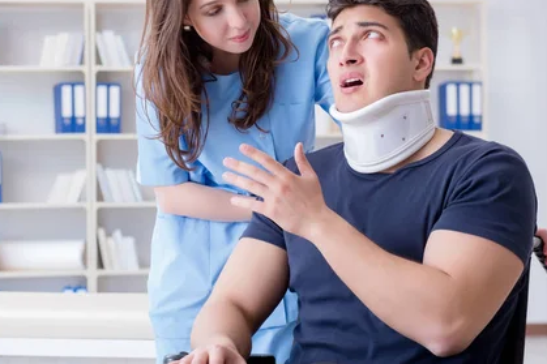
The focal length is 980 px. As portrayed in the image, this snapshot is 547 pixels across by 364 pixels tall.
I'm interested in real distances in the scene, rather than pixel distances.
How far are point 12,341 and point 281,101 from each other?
1182 mm

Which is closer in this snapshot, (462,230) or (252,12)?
(462,230)

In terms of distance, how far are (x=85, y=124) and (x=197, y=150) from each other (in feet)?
10.4

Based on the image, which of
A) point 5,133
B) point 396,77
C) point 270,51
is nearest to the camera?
point 396,77

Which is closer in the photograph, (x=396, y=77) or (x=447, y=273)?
(x=447, y=273)

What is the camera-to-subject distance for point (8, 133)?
17.1 ft

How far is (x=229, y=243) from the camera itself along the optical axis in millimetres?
2026

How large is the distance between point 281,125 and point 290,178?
66 centimetres

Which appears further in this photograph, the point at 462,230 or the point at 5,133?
the point at 5,133

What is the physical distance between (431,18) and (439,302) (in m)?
0.57

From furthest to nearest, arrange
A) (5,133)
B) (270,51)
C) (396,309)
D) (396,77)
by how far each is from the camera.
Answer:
(5,133)
(270,51)
(396,77)
(396,309)

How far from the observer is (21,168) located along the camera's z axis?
17.1 feet

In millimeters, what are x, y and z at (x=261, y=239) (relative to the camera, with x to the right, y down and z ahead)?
(-20, 100, 1707)

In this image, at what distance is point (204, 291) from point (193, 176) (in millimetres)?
240

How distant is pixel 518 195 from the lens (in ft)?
4.76

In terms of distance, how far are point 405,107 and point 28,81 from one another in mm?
3924

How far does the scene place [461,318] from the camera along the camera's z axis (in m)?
1.36

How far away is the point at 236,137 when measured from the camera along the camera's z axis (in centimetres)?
200

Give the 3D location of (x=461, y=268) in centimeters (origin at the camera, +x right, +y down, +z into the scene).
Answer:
(26, 12, 138)

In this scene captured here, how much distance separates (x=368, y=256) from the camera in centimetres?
135

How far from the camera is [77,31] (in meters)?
5.24

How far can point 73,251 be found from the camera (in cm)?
496

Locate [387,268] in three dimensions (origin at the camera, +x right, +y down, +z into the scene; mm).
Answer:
(156, 118, 1352)
